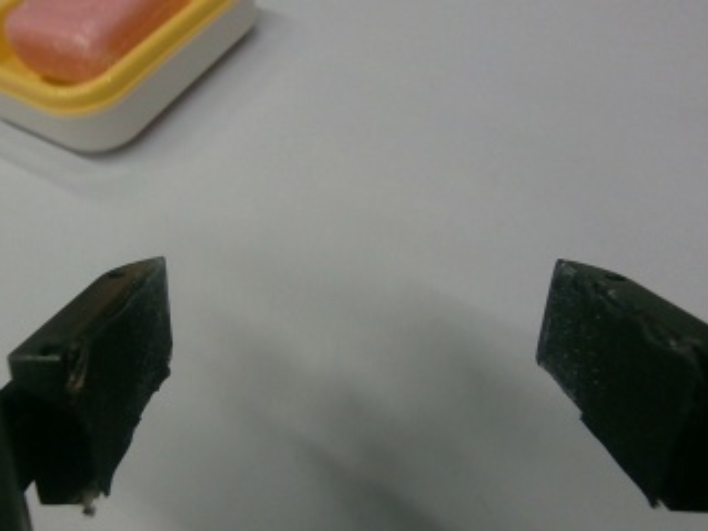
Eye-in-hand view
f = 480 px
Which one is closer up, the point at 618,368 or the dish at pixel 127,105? the point at 618,368
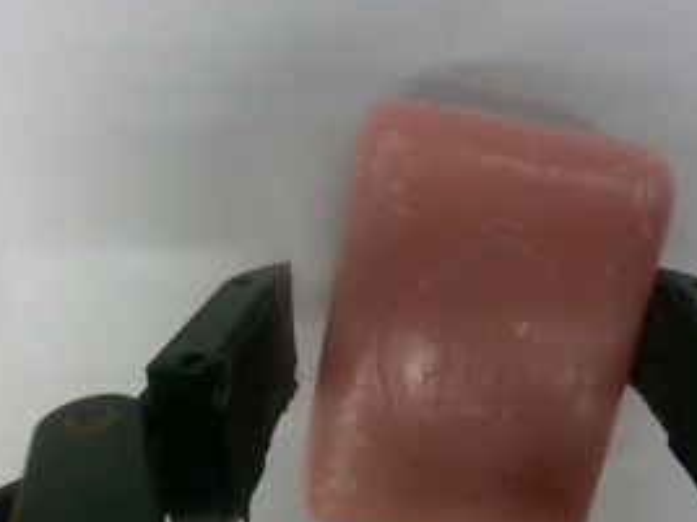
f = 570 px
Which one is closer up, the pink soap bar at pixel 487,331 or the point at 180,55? the pink soap bar at pixel 487,331
